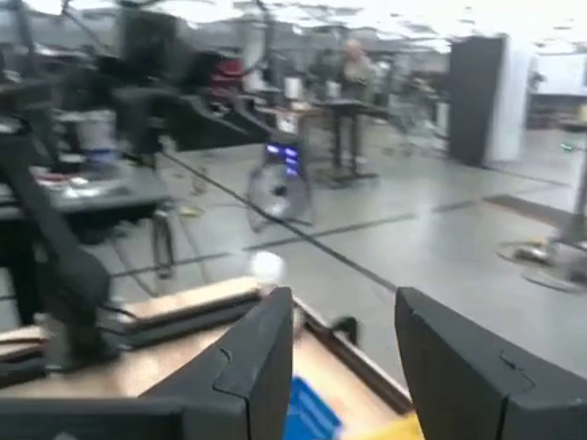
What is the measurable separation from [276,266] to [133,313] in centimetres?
31.3

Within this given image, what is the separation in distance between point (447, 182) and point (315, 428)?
200.16 inches

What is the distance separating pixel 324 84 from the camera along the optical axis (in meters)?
5.334

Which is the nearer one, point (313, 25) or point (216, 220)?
point (216, 220)

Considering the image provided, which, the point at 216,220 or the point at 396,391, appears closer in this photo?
the point at 396,391

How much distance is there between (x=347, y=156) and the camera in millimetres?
5333

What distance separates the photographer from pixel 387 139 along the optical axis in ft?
19.777

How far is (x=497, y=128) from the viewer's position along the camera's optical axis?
5532mm

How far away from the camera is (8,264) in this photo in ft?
3.568

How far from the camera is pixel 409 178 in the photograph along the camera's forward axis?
5.476 meters

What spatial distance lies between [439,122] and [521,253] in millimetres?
3062

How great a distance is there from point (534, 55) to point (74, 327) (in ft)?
19.975

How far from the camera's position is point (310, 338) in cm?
79.1

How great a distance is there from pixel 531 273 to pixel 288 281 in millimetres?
1673

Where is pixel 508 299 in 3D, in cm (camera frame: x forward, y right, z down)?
(265.6, 132.1, 48.7)

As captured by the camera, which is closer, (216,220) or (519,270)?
(519,270)

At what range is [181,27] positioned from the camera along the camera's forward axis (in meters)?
0.510

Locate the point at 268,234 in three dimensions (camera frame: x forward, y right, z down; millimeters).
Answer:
(3725, -210, 121)

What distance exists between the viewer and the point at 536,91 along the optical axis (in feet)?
17.898

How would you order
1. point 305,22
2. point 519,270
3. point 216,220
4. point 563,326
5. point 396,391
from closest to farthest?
1. point 396,391
2. point 563,326
3. point 519,270
4. point 216,220
5. point 305,22

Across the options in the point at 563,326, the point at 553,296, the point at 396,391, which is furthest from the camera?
the point at 553,296

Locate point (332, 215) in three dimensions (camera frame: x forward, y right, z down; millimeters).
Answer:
(4188, 370, -45)

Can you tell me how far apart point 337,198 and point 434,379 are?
4691mm
